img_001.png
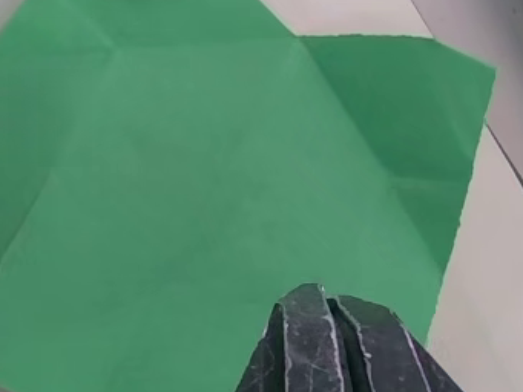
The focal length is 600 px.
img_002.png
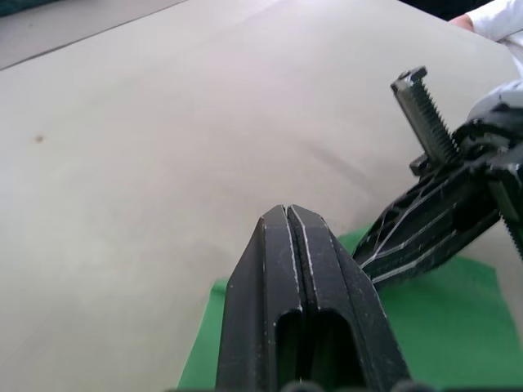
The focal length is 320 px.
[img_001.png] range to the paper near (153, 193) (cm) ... 17
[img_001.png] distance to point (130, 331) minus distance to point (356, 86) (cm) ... -6
